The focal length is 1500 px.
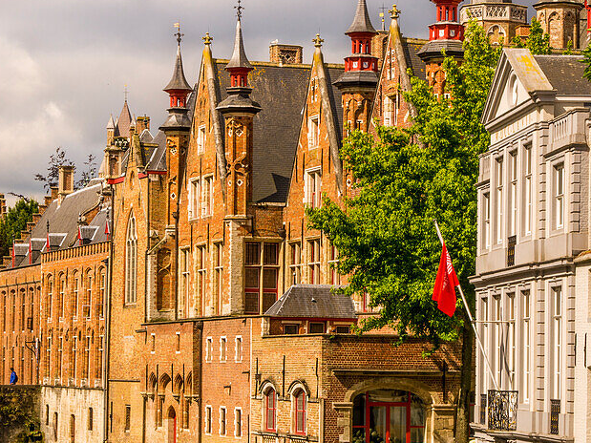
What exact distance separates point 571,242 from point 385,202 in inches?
506

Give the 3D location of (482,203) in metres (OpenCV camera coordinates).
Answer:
(4.98, -0.47, 40.02)

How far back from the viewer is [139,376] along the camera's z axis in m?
73.6

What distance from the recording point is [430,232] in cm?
4390

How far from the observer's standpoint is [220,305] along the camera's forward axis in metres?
67.5

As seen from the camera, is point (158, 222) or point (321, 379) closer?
point (321, 379)

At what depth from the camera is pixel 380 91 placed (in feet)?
190

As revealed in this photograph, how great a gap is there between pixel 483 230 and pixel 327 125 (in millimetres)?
22105

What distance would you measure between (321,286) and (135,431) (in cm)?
1914

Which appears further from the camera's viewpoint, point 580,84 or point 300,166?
point 300,166

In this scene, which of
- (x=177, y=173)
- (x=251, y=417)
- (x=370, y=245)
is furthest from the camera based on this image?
(x=177, y=173)

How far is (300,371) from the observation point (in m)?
51.8

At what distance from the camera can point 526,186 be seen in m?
35.7

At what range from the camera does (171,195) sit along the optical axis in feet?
243

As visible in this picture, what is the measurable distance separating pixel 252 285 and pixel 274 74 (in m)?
10.5

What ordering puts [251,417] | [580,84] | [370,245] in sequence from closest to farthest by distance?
[580,84]
[370,245]
[251,417]

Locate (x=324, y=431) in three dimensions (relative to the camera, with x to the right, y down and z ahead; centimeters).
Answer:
(95, 693, 4947)

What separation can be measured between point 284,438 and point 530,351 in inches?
754

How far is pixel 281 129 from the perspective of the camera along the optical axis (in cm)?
6928

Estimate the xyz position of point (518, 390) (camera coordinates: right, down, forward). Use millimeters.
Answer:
(5378, 4078, 36041)

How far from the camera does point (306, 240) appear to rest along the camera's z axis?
2493 inches

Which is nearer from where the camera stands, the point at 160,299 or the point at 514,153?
the point at 514,153

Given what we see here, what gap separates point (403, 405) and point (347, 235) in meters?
7.51
